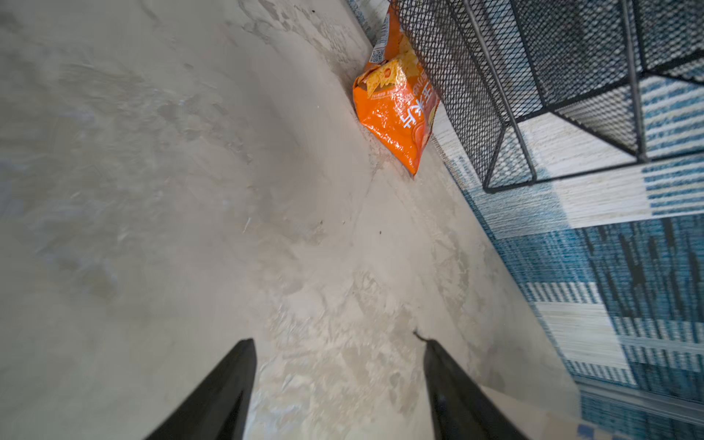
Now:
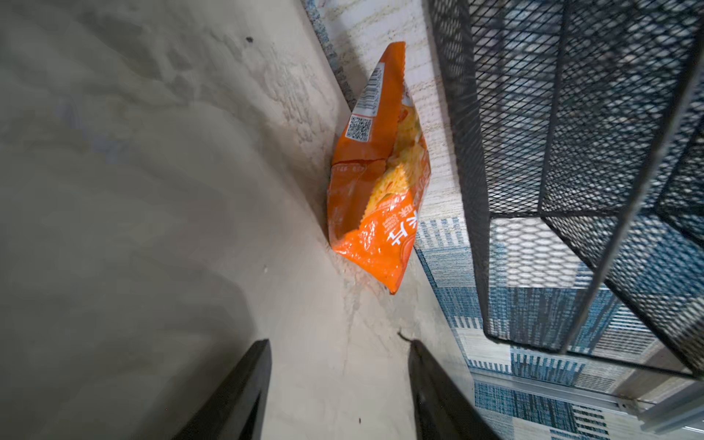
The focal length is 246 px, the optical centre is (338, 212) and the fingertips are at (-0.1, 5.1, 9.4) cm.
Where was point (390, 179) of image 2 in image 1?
[387, 66]
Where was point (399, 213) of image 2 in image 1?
[404, 101]
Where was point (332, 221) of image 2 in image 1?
[356, 100]
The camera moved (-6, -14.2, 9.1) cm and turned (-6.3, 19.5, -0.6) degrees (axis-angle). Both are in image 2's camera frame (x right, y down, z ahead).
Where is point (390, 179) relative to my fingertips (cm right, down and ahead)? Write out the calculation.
In image 1: (387, 66)
Lens distortion: small, but non-square pixels can throw off triangulation
Depth ~ 13.8 cm
Right of the camera = (x - centre x) * depth / focal length = (390 - 338) * 13.8 / 246 = 2.9 cm
Down from the camera = (y - centre y) * depth / focal length = (179 - 212) * 13.8 / 246 = -1.9 cm
Offset = (right, down, depth) - fingertips = (2.9, -1.9, 13.8) - (-0.1, 5.1, 9.4) = (3.0, -7.0, 4.4) cm
If I closed now, would that point be between the fingertips? no
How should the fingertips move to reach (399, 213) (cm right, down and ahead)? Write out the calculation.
In image 1: (404, 101)
Lens distortion: small, but non-square pixels can throw off triangulation
Depth ~ 16.9 cm
Right of the camera = (x - centre x) * depth / focal length = (399 - 338) * 16.9 / 246 = 4.2 cm
Down from the camera = (y - centre y) * depth / focal length = (213 - 212) * 16.9 / 246 = 0.1 cm
Offset = (right, down, depth) - fingertips = (4.2, 0.1, 16.9) - (-0.1, 5.1, 9.4) = (4.3, -5.0, 7.5) cm
If I closed now, would that point be between the fingertips? no
